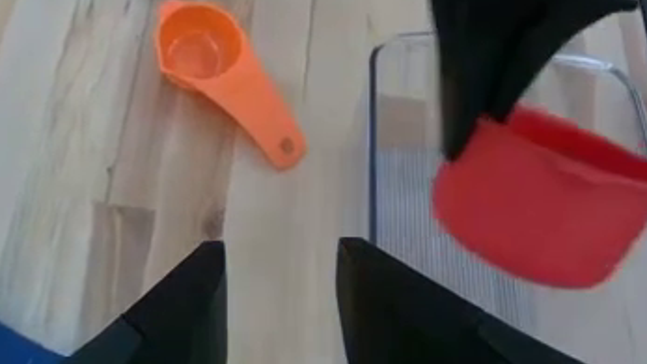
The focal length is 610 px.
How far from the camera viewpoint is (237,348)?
0.357 m

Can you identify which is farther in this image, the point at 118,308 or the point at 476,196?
the point at 118,308

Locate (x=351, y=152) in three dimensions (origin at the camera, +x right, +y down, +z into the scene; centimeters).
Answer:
(1.7, -2.1, 42.6)

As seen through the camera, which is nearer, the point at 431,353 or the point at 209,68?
the point at 431,353

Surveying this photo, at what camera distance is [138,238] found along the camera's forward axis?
366 mm

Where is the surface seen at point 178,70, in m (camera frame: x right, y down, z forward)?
(-0.100, -0.076, 0.401)

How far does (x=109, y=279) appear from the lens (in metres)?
0.352

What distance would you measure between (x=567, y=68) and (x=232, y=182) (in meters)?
0.281

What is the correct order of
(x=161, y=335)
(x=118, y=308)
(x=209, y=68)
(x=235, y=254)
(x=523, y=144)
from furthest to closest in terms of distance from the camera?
(x=209, y=68) > (x=235, y=254) > (x=118, y=308) > (x=523, y=144) > (x=161, y=335)

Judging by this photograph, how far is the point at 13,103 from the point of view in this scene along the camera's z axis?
37.9cm

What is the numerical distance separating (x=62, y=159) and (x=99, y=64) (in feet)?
0.252

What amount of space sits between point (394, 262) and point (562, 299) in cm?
35.7

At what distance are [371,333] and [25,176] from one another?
339 millimetres

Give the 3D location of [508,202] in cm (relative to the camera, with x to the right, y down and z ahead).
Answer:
(6.8, 0.7, 24.2)

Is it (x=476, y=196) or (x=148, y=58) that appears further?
(x=148, y=58)

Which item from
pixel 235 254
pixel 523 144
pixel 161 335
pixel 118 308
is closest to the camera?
pixel 161 335

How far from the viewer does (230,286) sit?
369mm

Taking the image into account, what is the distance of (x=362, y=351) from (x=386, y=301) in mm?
14

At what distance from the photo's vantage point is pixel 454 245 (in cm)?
41.6

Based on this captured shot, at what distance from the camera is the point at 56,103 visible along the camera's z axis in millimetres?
387

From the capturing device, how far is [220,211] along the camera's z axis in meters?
0.386

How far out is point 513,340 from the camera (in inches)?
2.83

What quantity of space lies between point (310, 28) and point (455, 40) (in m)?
0.240
